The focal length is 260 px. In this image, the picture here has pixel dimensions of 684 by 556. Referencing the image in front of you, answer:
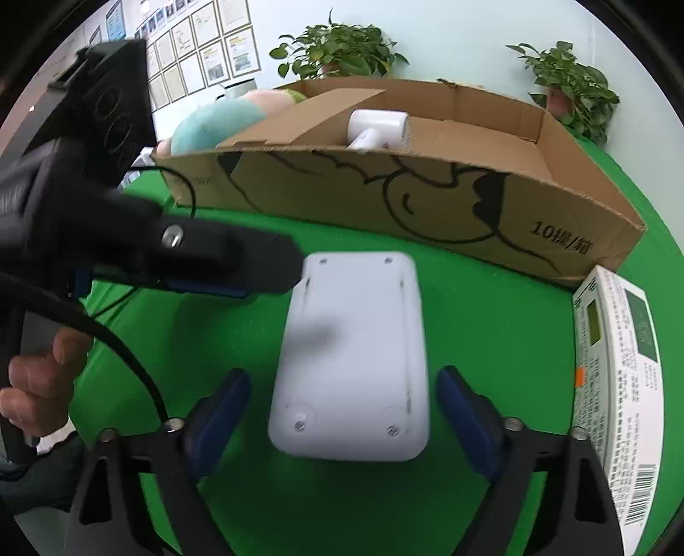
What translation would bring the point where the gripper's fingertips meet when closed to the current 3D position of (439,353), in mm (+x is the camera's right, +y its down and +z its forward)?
(52, -5, 8)

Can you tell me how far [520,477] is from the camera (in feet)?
0.153

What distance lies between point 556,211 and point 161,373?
27.2cm

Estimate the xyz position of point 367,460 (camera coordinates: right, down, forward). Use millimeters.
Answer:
(10, 68, 92)

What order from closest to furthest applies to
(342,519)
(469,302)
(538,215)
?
(342,519)
(538,215)
(469,302)

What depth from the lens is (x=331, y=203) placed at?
0.595ft

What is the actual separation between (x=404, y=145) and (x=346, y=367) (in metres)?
0.232

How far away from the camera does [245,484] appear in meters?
0.103

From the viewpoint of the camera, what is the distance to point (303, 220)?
0.210 meters

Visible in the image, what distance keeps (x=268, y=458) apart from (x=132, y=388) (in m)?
0.120

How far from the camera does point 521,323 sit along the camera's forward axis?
0.459 ft

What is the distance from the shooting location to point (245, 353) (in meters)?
0.148

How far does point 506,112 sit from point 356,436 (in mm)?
464

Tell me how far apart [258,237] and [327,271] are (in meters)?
0.066

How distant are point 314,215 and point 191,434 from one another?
0.172 m

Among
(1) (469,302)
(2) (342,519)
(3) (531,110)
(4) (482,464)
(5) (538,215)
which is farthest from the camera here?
(3) (531,110)

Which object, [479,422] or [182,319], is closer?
[479,422]

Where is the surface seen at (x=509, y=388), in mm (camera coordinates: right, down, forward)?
(92, 52, 118)

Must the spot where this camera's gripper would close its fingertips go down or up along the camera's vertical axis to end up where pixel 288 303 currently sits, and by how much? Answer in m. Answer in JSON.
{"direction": "up", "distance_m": 0.032}

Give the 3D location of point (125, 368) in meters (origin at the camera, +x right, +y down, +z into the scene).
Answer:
(-0.169, 0.057, 0.146)

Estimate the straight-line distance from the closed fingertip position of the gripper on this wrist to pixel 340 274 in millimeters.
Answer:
50

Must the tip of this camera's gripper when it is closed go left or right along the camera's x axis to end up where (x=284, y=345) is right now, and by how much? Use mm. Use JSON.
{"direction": "left", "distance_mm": 30}

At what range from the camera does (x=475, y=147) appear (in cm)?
28.2

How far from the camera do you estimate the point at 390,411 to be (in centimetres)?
9.9

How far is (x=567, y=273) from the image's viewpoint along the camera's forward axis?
13.7 cm

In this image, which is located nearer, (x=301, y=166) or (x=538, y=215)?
(x=538, y=215)
